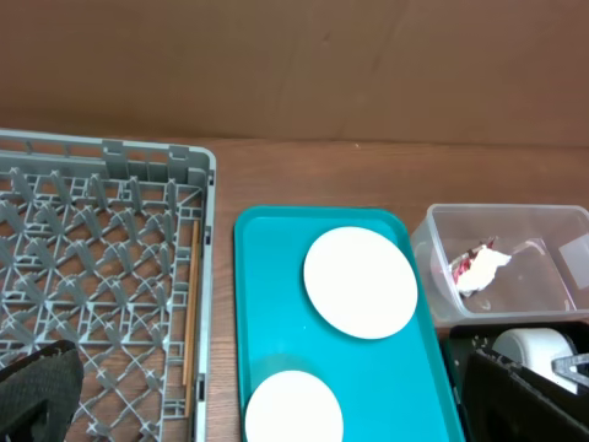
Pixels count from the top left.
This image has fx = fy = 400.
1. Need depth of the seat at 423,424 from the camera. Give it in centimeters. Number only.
seat not visible
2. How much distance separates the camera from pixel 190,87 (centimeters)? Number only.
63
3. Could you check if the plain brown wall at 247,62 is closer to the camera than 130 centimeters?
yep
